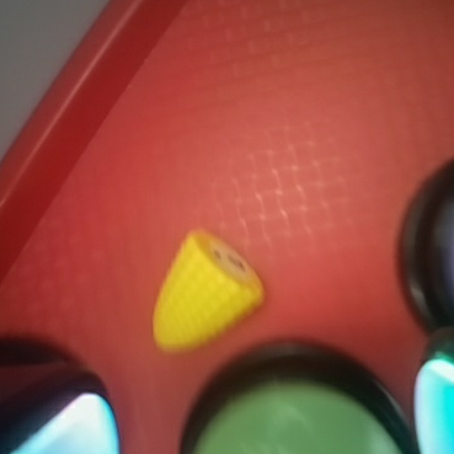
Not the length, the width: how wide is the corn at 204,292? Give it in millimetres. Answer in JSON. -> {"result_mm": 29}
Please report the distance between the lens and the corn at 204,292. Give it in millimetres. Answer in JSON. -> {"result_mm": 137}
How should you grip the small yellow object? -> Gently, around its sides.
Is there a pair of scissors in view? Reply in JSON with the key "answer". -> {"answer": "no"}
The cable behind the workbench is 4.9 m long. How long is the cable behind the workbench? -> The cable behind the workbench is 4.9 m long.
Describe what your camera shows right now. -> A small yellow toy piece shaped like part of an ear of corn lies on a red textured surface with a raised edge. Dark round-rimmed shapes, one with a green face, sit along the bottom and right of the view. Glossy, pale blue-lit parts show in the lower corners.
